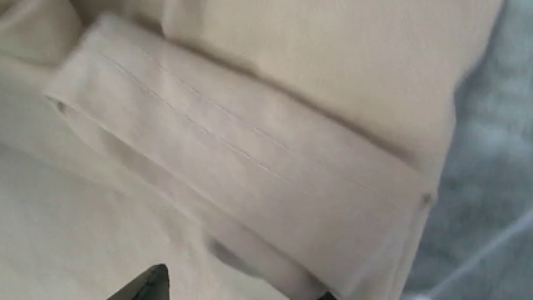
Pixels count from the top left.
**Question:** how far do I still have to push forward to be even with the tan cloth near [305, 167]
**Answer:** 6mm

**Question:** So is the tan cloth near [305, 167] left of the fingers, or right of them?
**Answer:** right

